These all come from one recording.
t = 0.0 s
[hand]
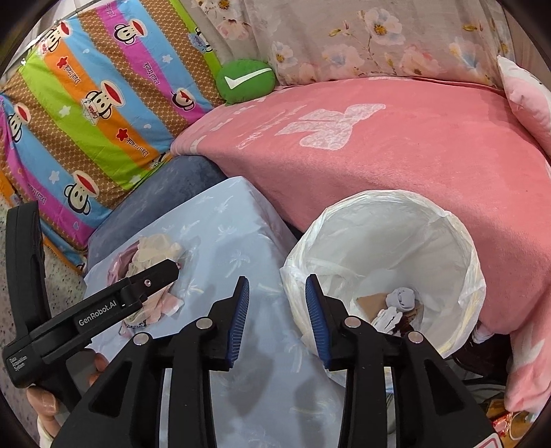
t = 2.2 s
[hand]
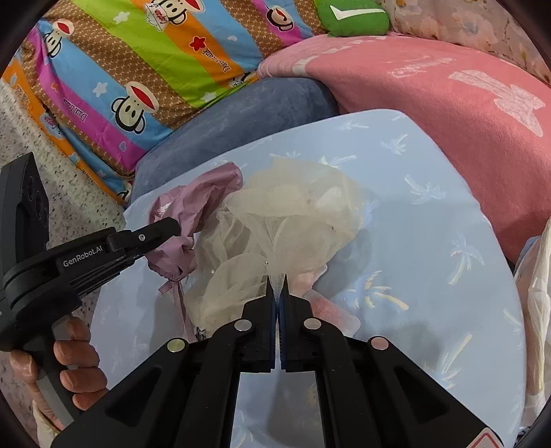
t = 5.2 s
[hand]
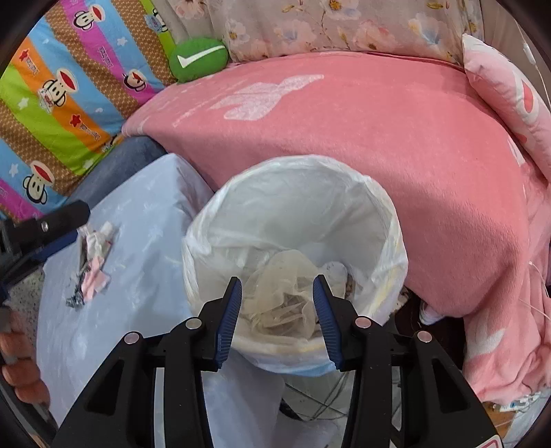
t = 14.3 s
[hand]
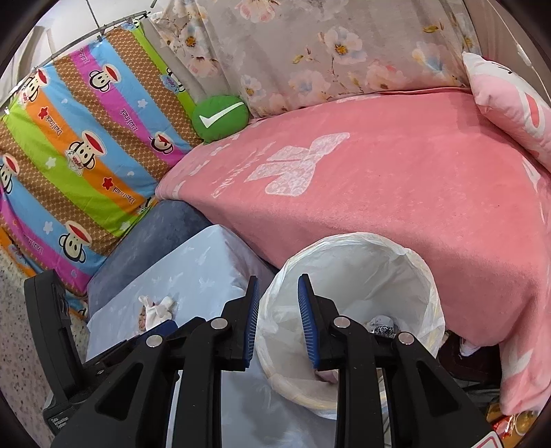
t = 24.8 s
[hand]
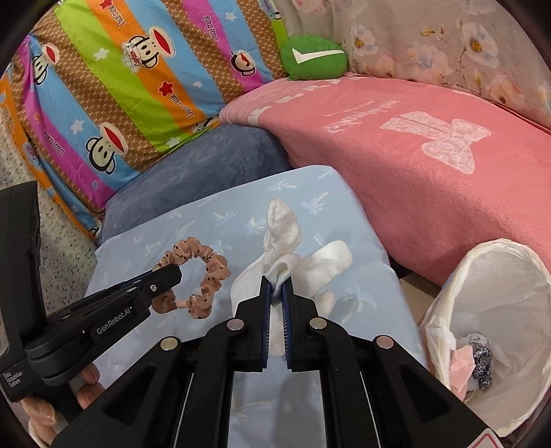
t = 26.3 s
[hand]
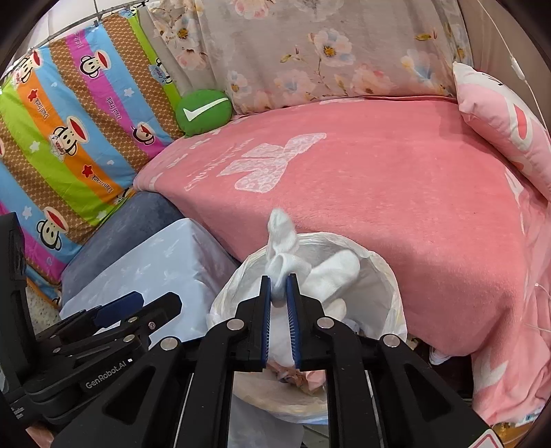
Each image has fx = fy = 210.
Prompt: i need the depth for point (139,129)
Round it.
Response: Looks like 90 cm.

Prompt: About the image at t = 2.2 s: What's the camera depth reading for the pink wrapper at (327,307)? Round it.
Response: Close to 16 cm.

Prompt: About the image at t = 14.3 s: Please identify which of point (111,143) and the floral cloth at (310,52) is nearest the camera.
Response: The closer one is the floral cloth at (310,52).

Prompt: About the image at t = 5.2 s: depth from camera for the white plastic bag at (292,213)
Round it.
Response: Estimated at 36 cm.

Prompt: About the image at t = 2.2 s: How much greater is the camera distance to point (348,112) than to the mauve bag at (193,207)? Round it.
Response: Close to 34 cm.

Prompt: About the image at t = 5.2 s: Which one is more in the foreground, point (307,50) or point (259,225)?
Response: Point (259,225) is closer.

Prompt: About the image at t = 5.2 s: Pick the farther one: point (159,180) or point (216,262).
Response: I think point (159,180).

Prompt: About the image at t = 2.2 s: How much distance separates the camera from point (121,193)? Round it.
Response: Point (121,193) sits about 78 cm away.

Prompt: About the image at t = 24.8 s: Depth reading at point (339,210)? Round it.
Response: 31 cm.

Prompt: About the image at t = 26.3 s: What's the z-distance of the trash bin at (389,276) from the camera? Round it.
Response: The camera is 23 cm from the trash bin at (389,276).

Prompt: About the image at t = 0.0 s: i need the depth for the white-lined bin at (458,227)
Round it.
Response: It's about 20 cm away.

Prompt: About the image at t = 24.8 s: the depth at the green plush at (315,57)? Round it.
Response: Roughly 80 cm from the viewpoint.

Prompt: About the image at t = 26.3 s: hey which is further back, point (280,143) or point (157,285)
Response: That's point (280,143).

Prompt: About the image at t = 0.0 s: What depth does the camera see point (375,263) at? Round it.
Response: About 39 cm.

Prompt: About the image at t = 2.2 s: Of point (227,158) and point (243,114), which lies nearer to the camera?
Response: Point (227,158) is the nearer one.

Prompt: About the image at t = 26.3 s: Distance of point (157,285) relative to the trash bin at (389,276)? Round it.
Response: About 41 cm.

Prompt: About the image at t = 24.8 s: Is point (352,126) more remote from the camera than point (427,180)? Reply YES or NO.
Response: YES

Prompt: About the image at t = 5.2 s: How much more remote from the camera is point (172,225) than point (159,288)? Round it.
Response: 7 cm.

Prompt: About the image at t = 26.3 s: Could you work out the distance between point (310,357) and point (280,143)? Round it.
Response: Close to 57 cm.

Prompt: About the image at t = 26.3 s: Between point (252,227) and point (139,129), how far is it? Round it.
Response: 102 cm

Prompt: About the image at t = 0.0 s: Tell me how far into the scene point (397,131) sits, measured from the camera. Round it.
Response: It's roughly 34 cm from the lens.

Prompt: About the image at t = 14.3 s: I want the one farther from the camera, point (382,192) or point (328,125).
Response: Point (328,125) is more distant.

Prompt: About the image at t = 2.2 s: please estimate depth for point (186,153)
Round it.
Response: About 53 cm from the camera.

